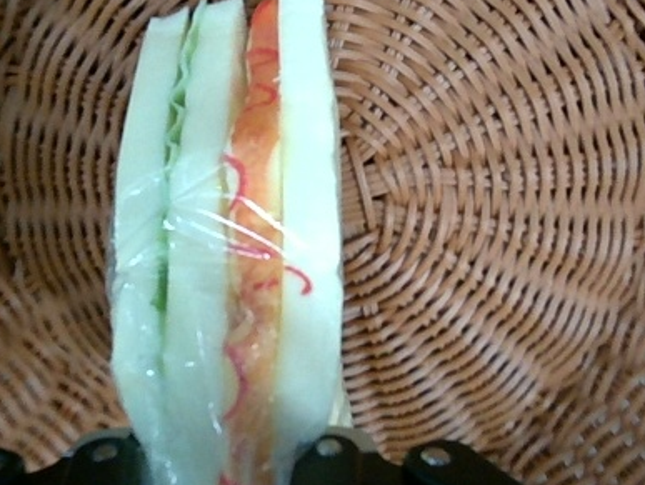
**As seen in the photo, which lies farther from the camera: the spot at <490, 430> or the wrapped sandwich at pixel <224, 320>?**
the spot at <490, 430>

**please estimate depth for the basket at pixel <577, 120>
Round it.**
approximately 20cm

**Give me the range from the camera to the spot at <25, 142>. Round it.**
approximately 21cm

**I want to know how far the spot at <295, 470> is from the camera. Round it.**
approximately 11cm

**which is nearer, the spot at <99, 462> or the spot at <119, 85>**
the spot at <99, 462>

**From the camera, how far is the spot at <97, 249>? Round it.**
approximately 22cm

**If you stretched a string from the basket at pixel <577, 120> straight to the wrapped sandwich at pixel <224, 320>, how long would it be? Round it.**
approximately 13cm

